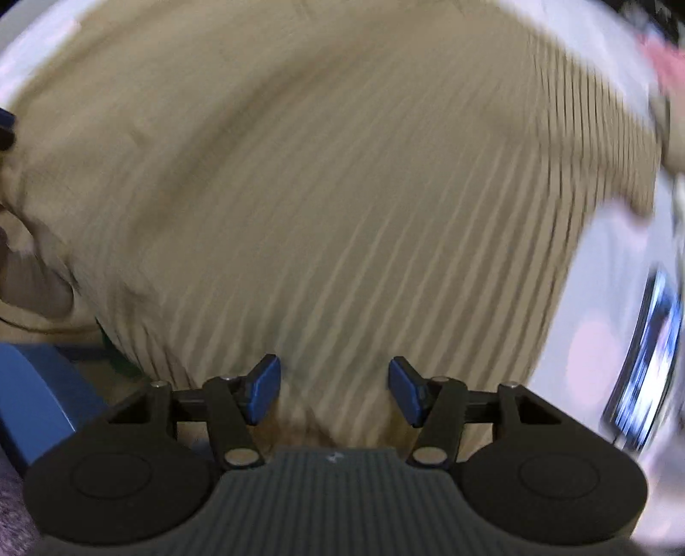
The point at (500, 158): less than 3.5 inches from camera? no
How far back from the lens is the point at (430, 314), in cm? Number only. 14.9
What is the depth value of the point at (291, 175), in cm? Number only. 16.1
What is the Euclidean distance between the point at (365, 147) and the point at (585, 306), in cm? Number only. 17.2
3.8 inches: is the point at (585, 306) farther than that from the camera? yes
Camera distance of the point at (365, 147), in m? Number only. 0.168
